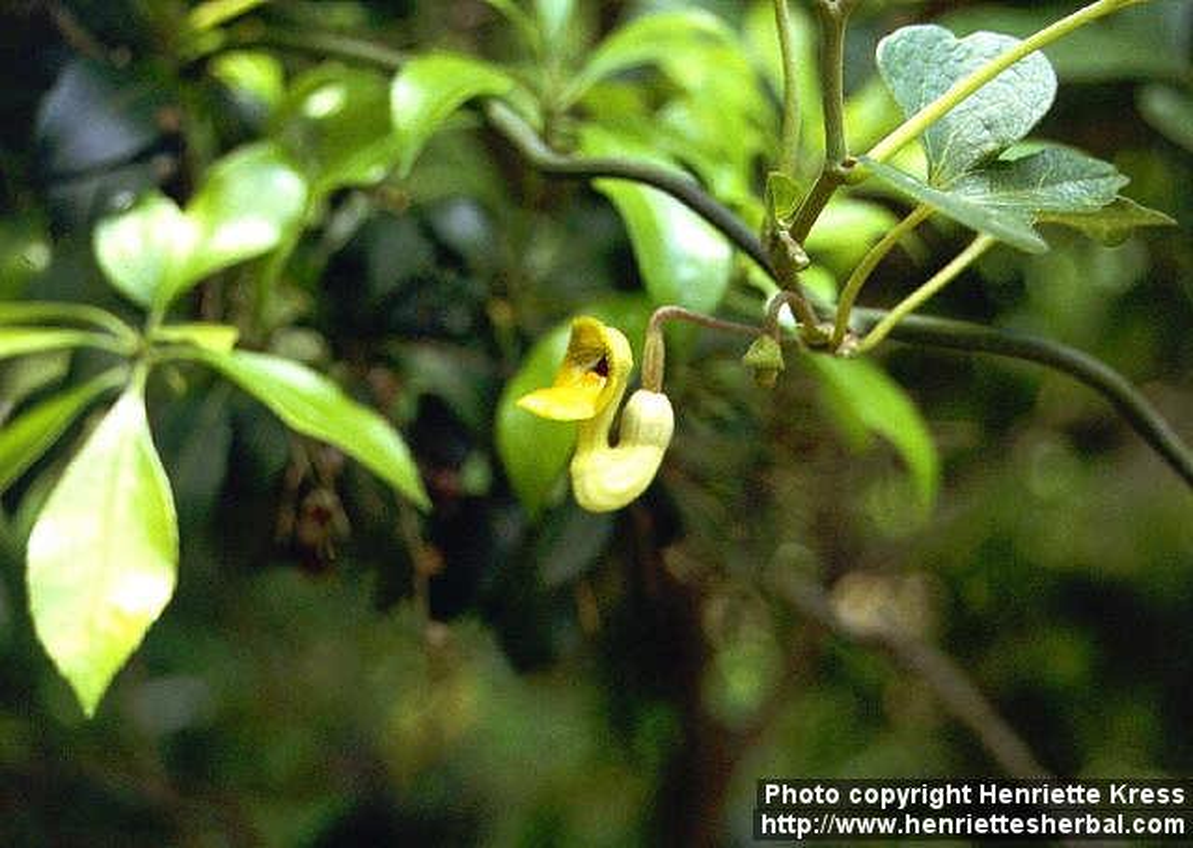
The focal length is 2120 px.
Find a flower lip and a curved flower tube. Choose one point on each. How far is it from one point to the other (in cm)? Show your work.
Flower lip: at (584, 373), depth: about 38.3 cm
Curved flower tube: at (597, 414), depth: about 38.2 cm
Gap in the image plane: about 0.8 cm
Depth gap = 38.3 - 38.2 = 0.1 cm
Total distance = sqrt(gap in the image plane^2 + depth gap^2) = sqrt(0.8^2 + 0.1^2) = 0.8 cm
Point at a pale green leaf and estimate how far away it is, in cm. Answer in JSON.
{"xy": [103, 552], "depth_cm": 42.9}
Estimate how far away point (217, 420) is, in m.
0.517
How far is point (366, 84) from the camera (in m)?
0.545
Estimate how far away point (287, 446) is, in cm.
52.9
